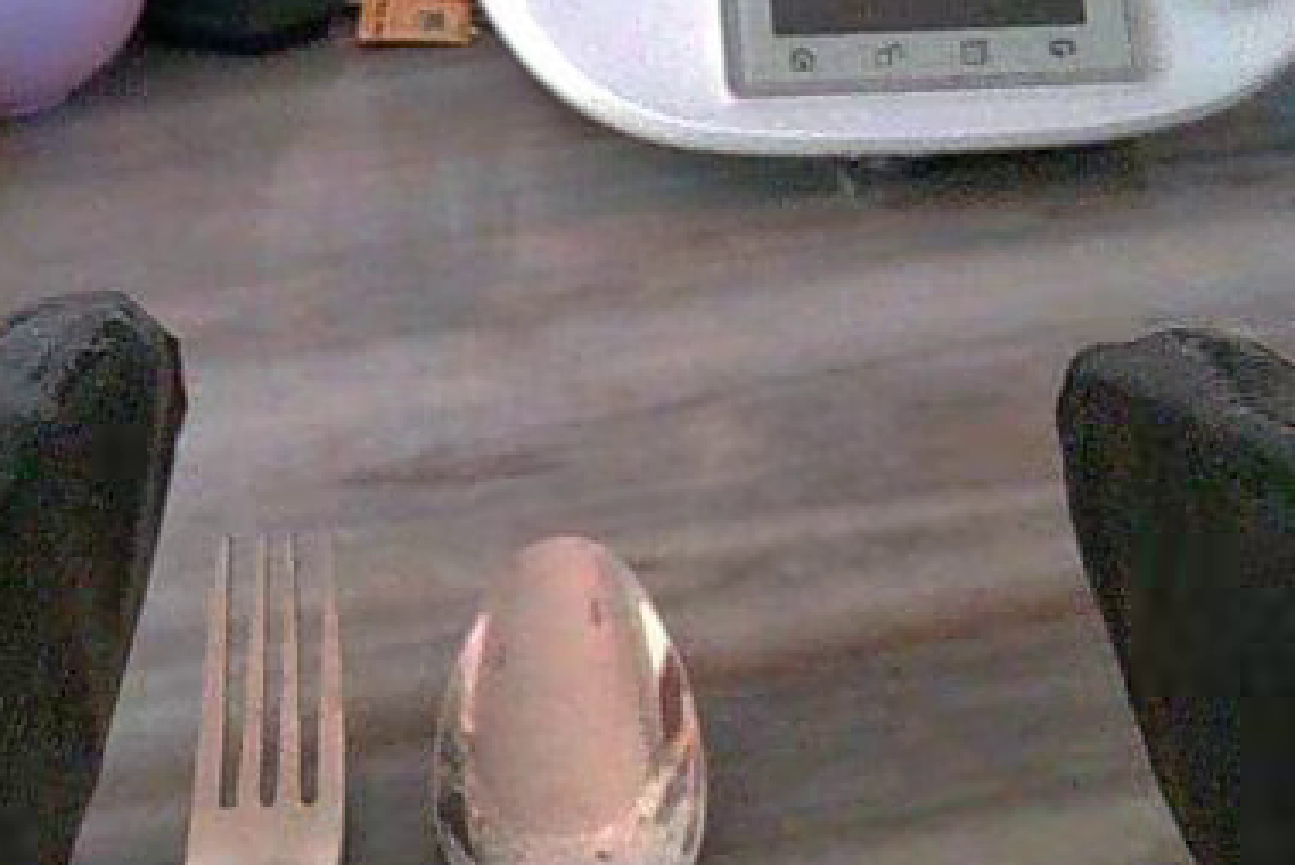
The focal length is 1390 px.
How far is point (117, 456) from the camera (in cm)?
8.5
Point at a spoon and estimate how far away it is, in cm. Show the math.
Pixel: (568, 760)
Endpoints: (435, 835), (702, 835)
Apparent size = 702 - 435 = 267 px
Real size ≈ 3.8 cm
Depth = focal length * real size / apparent size = 1390 * 3.8 / 267 = 19.8 cm
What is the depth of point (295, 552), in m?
0.271
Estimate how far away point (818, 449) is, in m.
0.293
